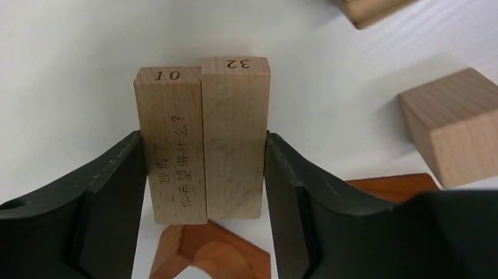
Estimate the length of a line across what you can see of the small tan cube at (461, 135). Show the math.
Physical size ~ 4.1 cm
Edges: (443, 77), (476, 180)
Apparent size = sqrt((476 - 443)**2 + (180 - 77)**2) = 108 px
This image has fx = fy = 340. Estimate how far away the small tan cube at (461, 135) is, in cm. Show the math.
Distance = focal length * physical size / apparent size = 340 * 4.1 / 108 = 12.9 cm
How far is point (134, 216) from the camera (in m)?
0.12
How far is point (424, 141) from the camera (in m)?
0.13
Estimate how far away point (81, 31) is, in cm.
14.4
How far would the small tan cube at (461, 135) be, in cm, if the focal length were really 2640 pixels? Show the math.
Distance = focal length * physical size / apparent size = 2640 * 4.1 / 108 = 100.2 cm
